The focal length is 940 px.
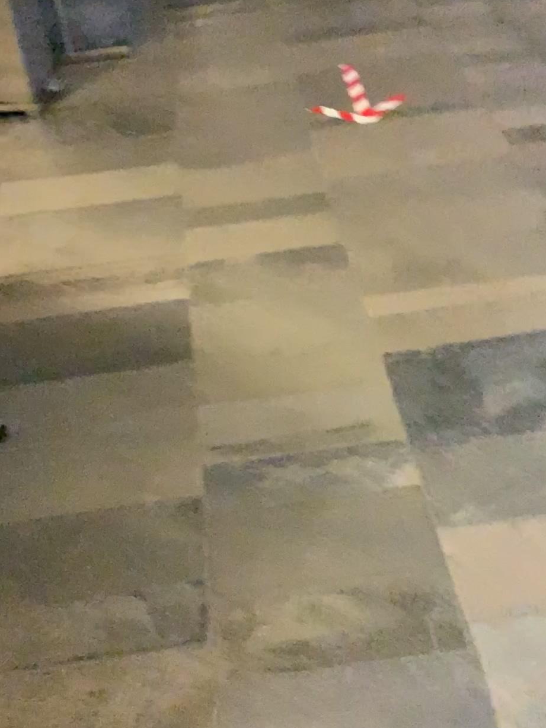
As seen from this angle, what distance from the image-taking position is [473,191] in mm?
2889

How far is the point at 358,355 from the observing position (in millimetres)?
2327

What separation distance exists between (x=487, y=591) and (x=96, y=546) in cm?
78

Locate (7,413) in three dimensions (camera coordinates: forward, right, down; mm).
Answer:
(2271, -641, 120)

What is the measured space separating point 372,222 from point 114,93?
4.82 feet

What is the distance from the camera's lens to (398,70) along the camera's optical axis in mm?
3640

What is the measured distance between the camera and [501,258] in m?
2.60

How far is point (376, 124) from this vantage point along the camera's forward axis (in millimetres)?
3299

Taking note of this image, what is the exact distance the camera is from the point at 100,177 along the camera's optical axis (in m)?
3.18

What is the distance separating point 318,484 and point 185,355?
575 millimetres

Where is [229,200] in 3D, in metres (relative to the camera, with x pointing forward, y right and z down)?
(2.97, -0.14, -0.51)

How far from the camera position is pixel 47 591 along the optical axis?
1.83m

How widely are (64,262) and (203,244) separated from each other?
0.41 meters

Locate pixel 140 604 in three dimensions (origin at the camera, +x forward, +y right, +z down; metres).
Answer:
(1.79, -0.25, 0.46)

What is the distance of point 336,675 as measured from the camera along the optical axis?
5.34 feet

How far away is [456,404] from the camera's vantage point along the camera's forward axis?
2136mm

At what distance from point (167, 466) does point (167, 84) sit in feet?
7.08

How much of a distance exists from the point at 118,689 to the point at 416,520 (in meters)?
0.66
